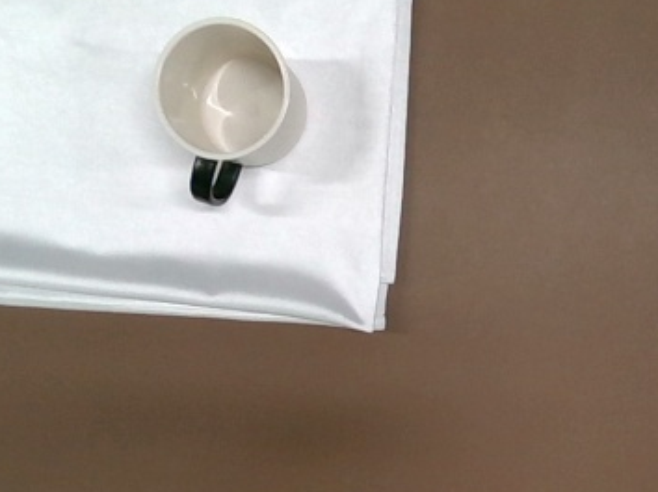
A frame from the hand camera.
Euclidean the surface at (x=270, y=71)–the surface at (x=84, y=270): 218 millimetres
3D distance between the surface at (x=283, y=238) and the surface at (x=183, y=182): 93 millimetres
distance from camera to the surface at (x=283, y=238): 582 millimetres
